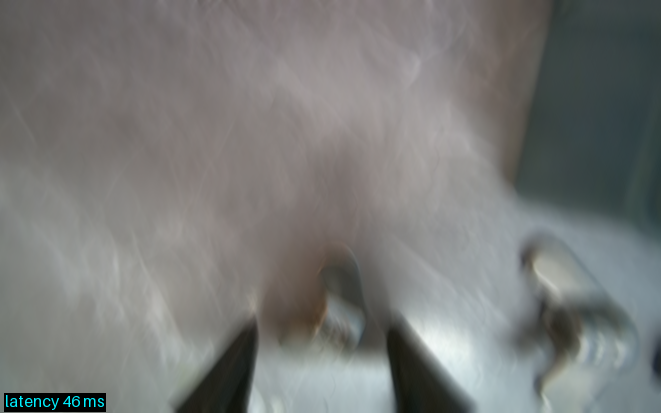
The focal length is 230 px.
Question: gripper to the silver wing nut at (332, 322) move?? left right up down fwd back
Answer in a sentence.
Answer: The displacement from the fingertips to the silver wing nut at (332, 322) in the end-effector frame is 5 mm right, 6 mm up and 2 mm forward.

